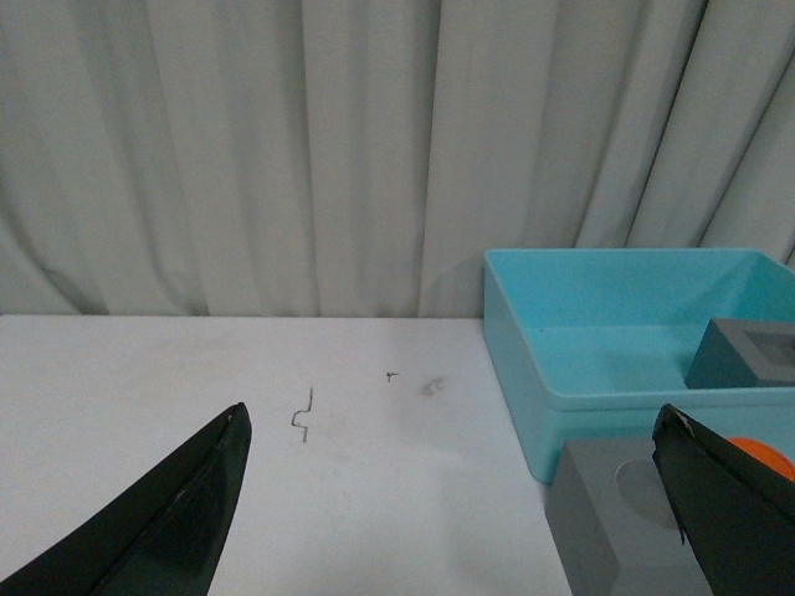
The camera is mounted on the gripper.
Question: Distance the end effector must still advance to draw level with the round-recess cube at (x=615, y=515)? In inches, please.
Answer: ~4.1 inches

Question: Report the round-recess cube at (x=615, y=515)'s offset above or below the gripper's aim line in the gripper frame. In inches, please.
Answer: down by 6.8 inches

Question: Is the round-recess cube at (x=615, y=515) to the gripper's left or to its right?
Answer: right

